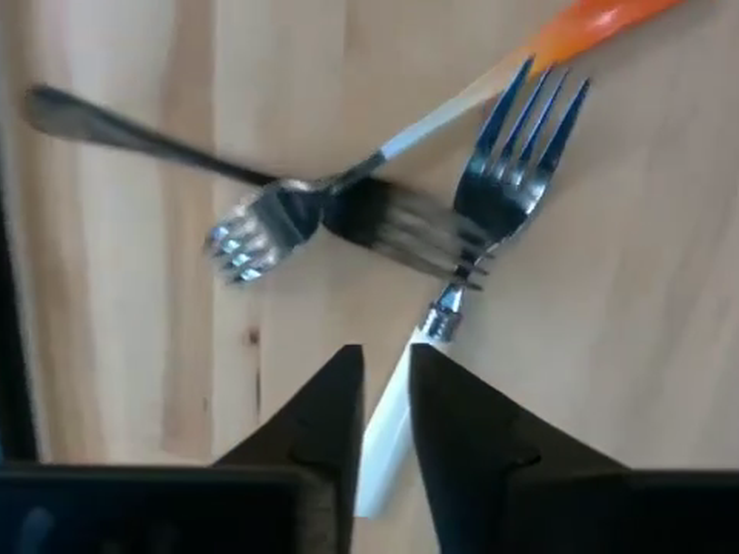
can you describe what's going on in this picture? three forks lie crossed over each other on a pale surface with a wood grain. one is all dark metal, one has a white handle, and one has a handle that fades from white to orange. the dark jaws of a gripper poke in from the bottom edge.
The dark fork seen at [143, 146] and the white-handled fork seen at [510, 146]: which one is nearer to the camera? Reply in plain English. Looks like the white-handled fork.
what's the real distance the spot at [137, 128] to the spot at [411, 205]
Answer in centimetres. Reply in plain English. About 9.7 centimetres.
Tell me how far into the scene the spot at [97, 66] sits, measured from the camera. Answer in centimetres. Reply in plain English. Its depth is about 16.3 centimetres.
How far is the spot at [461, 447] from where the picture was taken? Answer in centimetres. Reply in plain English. The depth is 7.2 centimetres.
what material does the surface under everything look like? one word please wood
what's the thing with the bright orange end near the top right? it's a fork with a handle that fades from orange to white.
